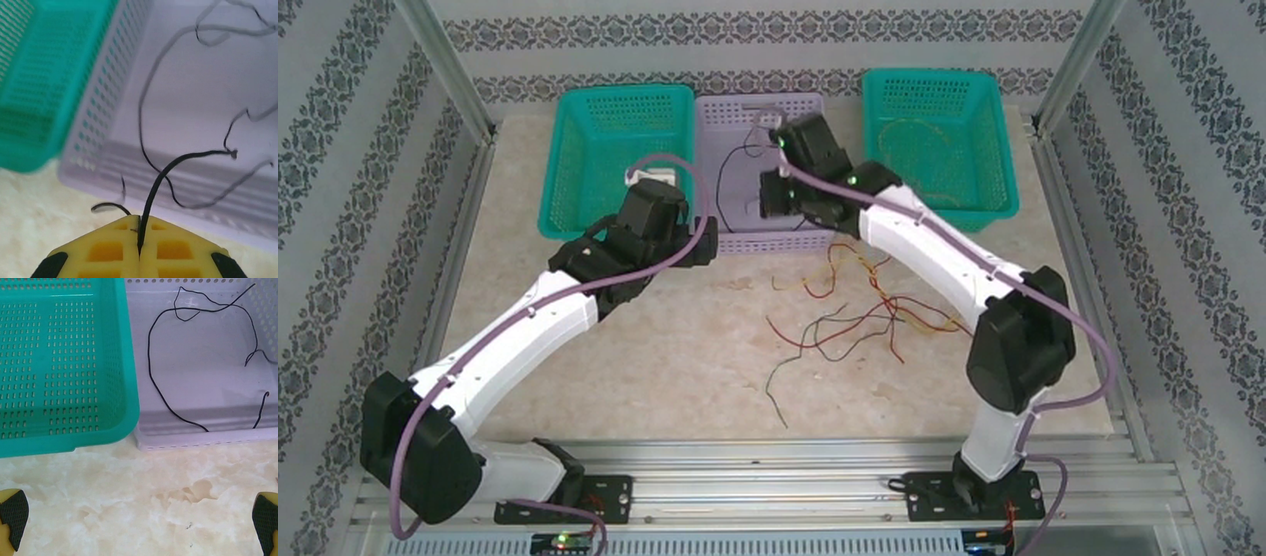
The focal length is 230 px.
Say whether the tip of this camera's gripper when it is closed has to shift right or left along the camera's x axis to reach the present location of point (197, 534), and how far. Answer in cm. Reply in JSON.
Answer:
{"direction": "right", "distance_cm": 7.1}

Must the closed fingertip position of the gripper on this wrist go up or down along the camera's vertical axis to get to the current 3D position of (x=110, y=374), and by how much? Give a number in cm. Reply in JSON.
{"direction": "up", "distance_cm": 9.2}

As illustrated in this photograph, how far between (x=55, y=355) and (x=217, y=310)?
0.30m

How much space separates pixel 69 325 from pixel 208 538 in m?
0.38

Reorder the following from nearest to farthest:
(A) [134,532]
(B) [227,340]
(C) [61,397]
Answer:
(A) [134,532] < (C) [61,397] < (B) [227,340]

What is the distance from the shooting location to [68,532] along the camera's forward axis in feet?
0.87

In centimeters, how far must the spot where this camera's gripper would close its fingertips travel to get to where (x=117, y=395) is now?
18.2

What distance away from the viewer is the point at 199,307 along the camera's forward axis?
42.4cm

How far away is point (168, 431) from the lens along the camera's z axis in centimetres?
32.3

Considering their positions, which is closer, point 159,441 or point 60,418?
point 159,441

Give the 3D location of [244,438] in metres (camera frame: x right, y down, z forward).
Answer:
(0.112, 0.022, 0.240)

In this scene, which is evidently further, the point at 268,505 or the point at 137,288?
the point at 137,288

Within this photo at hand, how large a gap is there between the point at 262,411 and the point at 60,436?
29.5 centimetres

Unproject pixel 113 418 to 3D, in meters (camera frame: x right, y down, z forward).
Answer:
(-0.030, 0.002, 0.268)

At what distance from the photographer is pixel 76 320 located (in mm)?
391

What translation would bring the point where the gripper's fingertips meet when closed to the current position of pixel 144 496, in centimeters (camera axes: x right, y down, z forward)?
(0.7, 6.6, 19.5)

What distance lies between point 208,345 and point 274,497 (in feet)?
1.15

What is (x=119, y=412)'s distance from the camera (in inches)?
9.57

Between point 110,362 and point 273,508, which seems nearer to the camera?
point 273,508

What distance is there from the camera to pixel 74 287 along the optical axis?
1.315 feet

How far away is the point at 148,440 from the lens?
0.23m

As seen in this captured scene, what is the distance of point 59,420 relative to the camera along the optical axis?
12.50 inches

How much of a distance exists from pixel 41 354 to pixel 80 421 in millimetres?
134

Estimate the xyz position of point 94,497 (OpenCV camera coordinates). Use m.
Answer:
(-0.056, 0.101, 0.284)

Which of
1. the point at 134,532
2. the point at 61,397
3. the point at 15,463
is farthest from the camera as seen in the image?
the point at 61,397

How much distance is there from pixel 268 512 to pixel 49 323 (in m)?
0.41

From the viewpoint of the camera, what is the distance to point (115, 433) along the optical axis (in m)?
0.21
